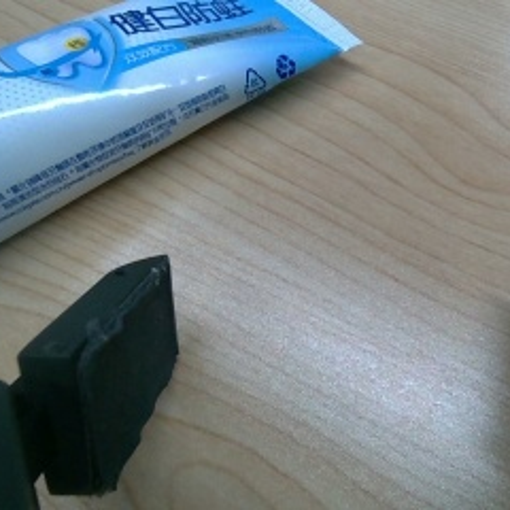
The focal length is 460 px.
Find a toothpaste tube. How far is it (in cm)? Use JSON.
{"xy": [3, 134], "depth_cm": 9.9}
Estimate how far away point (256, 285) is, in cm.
11.1
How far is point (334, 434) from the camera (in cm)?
9.5
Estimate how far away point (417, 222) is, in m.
0.119
